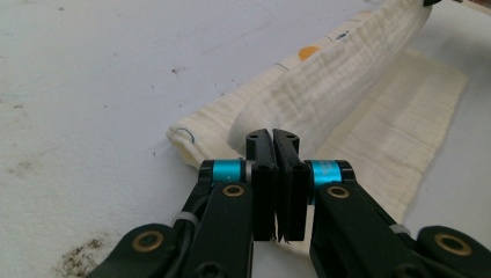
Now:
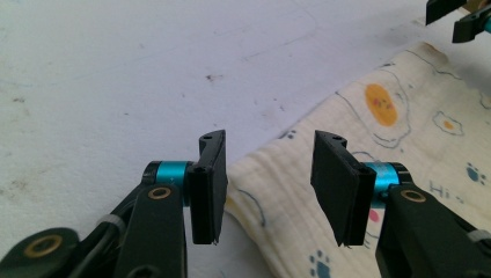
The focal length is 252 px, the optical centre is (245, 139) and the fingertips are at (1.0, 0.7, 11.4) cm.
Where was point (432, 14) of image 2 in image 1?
out of view
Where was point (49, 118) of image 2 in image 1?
[43, 117]
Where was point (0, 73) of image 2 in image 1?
[2, 89]
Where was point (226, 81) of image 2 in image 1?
[189, 72]
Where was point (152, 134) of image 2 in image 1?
[127, 119]
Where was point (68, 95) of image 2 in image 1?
[57, 98]
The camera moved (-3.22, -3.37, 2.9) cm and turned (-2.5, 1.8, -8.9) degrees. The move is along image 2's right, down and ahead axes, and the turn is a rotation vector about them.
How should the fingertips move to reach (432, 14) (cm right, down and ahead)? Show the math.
In image 1: out of view, so can't triangulate
Depth by eye: about 25.6 cm
Right of the camera: about 19.2 cm
Down from the camera: about -12.8 cm
From the fingertips = (right, down, depth) - fingertips = (19.2, -12.8, 25.6) - (1.0, 0.7, 11.4) = (18.2, -13.5, 14.2) cm
Is that point where the fingertips would close? no
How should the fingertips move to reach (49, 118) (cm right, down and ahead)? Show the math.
In image 1: (43, 117)
Lens distortion: small
Corrected for the turn = (43, 117) rotated by (2.5, -1.8, 8.9) degrees = (35, 72)
Parallax in y = 72 - 118 = -46 px
Pixels from centre = 72 - 139 = -67 px
Depth = (focal length * move down - pixels from centre * move ahead) / parallax = (252 * (-3.37) - (-67) * 2.9) / (-46) = (-849.24 - (-194.3)) / (-46) = -654.94 / (-46) = 14.2 cm
Right of the camera: about -11.2 cm
Down from the camera: about -1.2 cm
From the fingertips = (right, down, depth) - fingertips = (-11.2, -1.2, 14.2) - (1.0, 0.7, 11.4) = (-12.2, -1.9, 2.8) cm
Is that point where the fingertips would close? no
